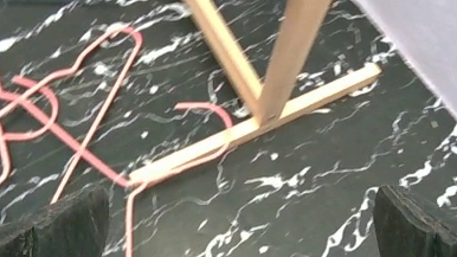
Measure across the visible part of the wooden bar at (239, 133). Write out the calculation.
True span ≈ 27.1 cm
Edge pixels: (134, 181), (379, 70)
Apparent span = √((379 − 134)² + (181 − 70)²) = 269 px
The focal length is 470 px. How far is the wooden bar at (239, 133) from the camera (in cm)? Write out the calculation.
Depth = focal length × true span / apparent span = 470 × 27.1 / 269 = 47.3 cm
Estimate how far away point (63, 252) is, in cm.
11.2
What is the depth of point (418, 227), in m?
0.111
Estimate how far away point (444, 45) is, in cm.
48.3
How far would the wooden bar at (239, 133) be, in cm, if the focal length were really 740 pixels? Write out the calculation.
Depth = focal length × true span / apparent span = 740 × 27.1 / 269 = 74.6 cm
